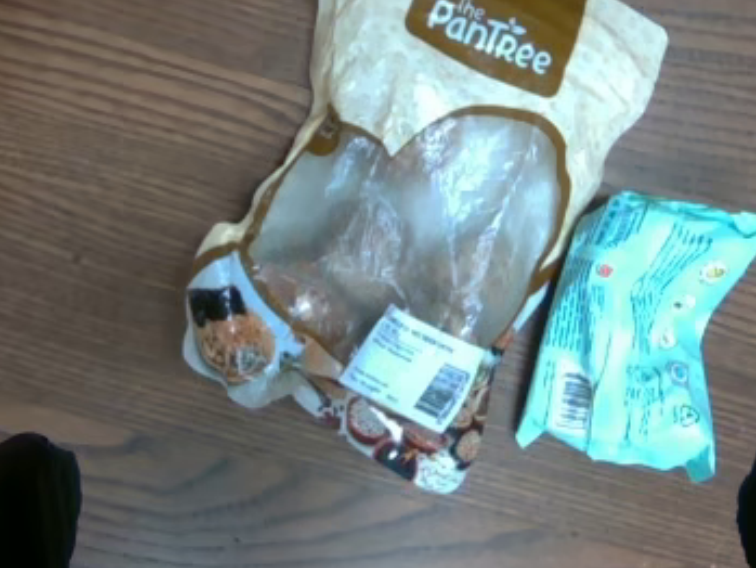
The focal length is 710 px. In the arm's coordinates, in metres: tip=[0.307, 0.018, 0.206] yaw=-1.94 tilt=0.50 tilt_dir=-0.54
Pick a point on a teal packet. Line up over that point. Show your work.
Teal packet: pixel (663, 254)
Spot straight below the gripper: (356, 329)
Gap right in the picture ≈ 0.124 m
Gap up in the picture ≈ 0.030 m
Picture right, in the arm's axes = (cos(yaw), sin(yaw)) = (cos(-1.94), sin(-1.94)) = (-0.361, -0.933)
Picture up, in the arm's axes = (-sin(yaw), cos(yaw)) = (0.933, -0.361)
Move = gap right × picture right + gap up × picture up = 0.124 × (-0.361, -0.933) + 0.030 × (0.933, -0.361) = (-0.017, -0.127) m
Goal = tip + move = (0.307, 0.018) + (-0.017, -0.127) = (0.290, -0.109) m
Length of the move = √((-0.017)² + (-0.127)²) = 0.128 m
Lined up already (within 0.02 m)? 0.128 ≥ 0.02, so no
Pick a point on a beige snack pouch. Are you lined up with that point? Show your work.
Beige snack pouch: pixel (365, 293)
Spot straight below the gripper: (356, 329)
Gap right in the picture ≈ 0.002 m
Gap up in the picture ≈ 0.014 m
Picture right, in the arm's axes = (cos(yaw), sin(yaw)) = (cos(-1.94), sin(-1.94)) = (-0.361, -0.933)
Picture up, in the arm's axes = (-sin(yaw), cos(yaw)) = (0.933, -0.361)
Move = gap right × picture right + gap up × picture up = 0.002 × (-0.361, -0.933) + 0.014 × (0.933, -0.361) = (0.012, -0.007) m
Goal = tip + move = (0.307, 0.018) + (0.012, -0.007) = (0.319, 0.011) m
Length of the move = √(0.012² + (-0.007)²) = 0.014 m
Lined up (within 0.02 m)? 0.014 < 0.02, so yes
